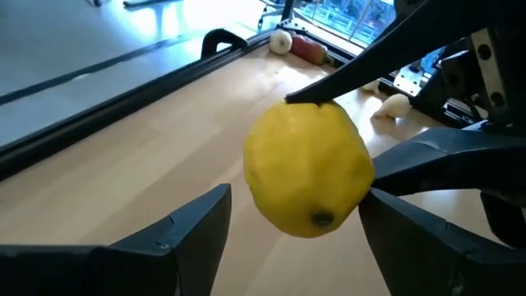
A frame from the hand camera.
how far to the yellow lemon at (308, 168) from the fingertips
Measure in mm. About 26 millimeters
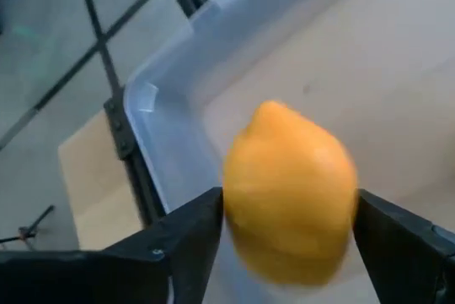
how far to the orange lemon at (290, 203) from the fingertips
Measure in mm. About 25 millimeters
